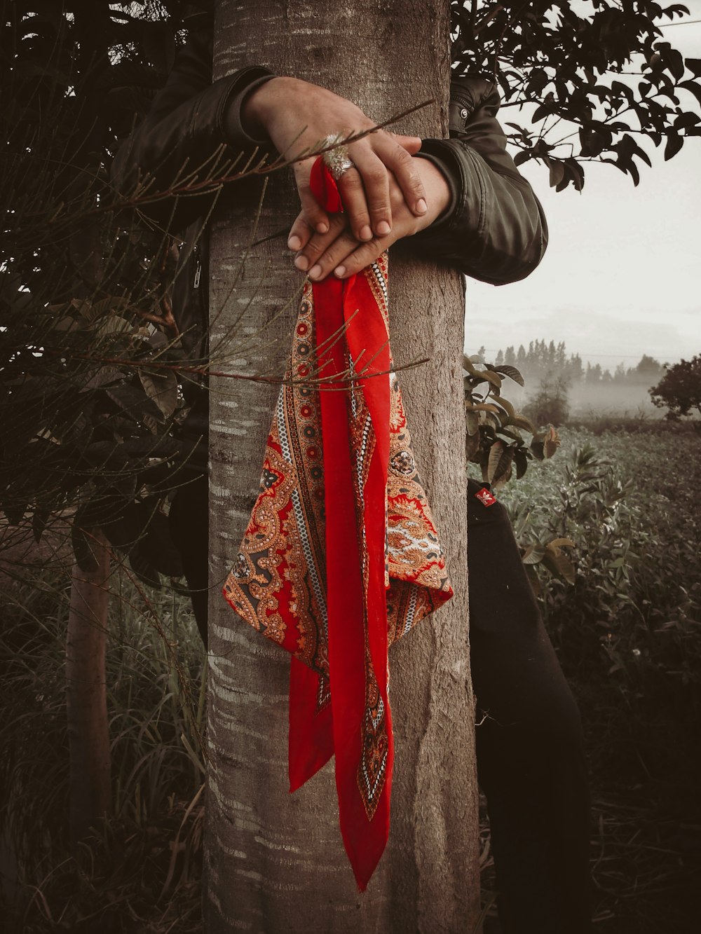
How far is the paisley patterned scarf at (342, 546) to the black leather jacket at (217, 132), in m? ~0.384m
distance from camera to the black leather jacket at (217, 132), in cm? ~74.0cm
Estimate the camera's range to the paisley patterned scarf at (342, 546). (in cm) ~72.4cm
